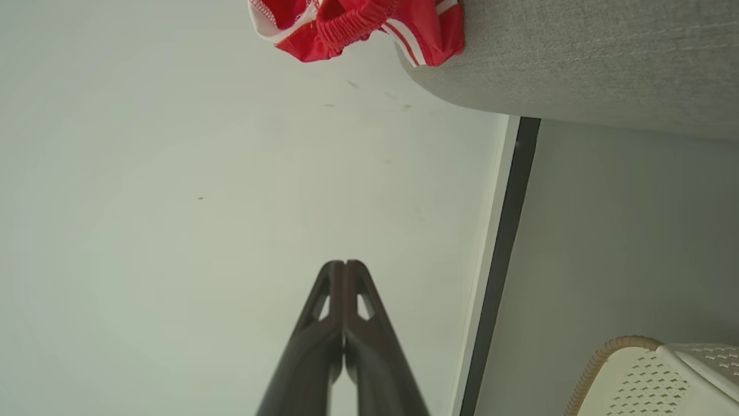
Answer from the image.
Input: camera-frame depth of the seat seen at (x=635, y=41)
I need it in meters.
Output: That's 0.171 m.
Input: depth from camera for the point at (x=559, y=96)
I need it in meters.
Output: 0.259 m or so.
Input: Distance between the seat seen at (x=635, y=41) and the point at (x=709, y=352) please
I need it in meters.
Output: Estimated: 0.337 m.
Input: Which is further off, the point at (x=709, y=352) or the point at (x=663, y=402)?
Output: The point at (x=663, y=402) is further away.
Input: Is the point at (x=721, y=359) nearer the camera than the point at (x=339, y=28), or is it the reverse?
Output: The point at (x=339, y=28) sits closer.
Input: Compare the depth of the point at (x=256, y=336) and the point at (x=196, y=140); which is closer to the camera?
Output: The point at (x=196, y=140) is closer to the camera.
